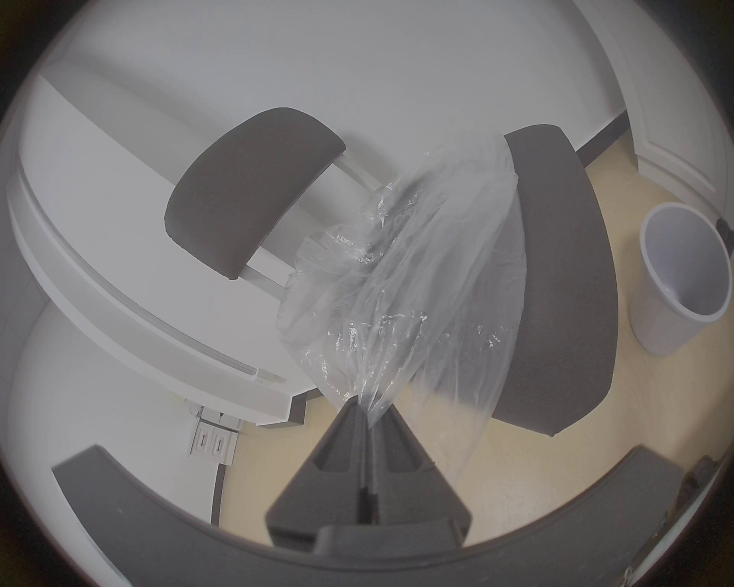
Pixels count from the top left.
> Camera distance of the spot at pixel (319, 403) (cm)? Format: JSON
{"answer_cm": 94.9}
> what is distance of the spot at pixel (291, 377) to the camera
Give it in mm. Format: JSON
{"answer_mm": 821}
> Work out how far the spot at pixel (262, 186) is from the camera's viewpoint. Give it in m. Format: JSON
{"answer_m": 0.297}
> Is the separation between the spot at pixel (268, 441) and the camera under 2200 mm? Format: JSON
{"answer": true}
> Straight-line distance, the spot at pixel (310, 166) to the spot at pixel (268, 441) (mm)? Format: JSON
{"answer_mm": 1623}
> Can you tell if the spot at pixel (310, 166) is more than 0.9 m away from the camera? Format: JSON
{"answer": false}
